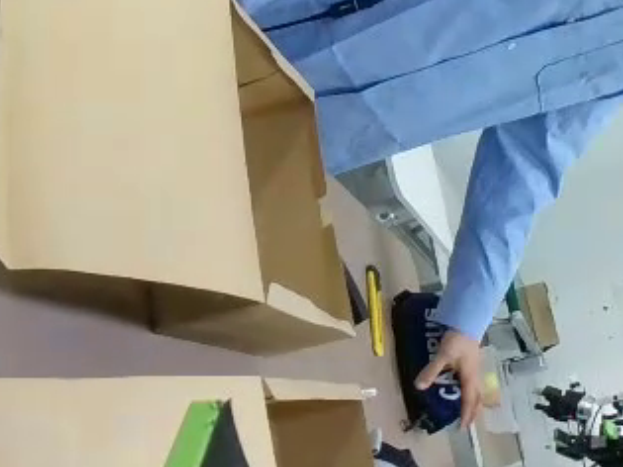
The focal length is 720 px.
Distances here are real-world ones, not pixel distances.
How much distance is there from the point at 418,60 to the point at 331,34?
0.357ft

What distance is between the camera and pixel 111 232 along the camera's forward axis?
360mm

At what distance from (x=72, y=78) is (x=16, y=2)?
51mm

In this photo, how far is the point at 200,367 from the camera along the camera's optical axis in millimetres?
520

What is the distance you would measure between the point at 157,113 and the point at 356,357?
1.733ft

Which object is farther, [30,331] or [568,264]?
[568,264]

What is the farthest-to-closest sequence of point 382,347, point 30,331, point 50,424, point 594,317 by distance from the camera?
point 594,317, point 382,347, point 30,331, point 50,424

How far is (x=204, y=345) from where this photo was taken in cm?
53.6

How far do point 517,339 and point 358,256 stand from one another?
1.77 metres

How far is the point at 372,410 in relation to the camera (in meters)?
0.87

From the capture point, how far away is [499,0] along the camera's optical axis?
2.550ft

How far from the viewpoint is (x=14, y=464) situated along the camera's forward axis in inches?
10.57

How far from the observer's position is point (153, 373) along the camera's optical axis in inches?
18.17

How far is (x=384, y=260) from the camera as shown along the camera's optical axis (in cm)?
112.1

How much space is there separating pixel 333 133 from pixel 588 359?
3325 mm

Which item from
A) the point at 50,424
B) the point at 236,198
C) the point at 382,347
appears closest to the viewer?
the point at 50,424

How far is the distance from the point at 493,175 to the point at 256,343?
21.86 inches

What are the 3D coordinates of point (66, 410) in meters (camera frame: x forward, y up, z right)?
(0.301, -0.077, -0.110)

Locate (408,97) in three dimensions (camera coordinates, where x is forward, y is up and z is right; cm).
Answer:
(88.4, 17.0, 11.9)

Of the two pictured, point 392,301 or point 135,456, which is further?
point 392,301

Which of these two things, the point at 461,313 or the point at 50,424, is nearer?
the point at 50,424

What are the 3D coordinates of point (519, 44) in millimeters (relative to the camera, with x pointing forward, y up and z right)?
(828, 231, 249)

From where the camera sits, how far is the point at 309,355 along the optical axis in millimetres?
725
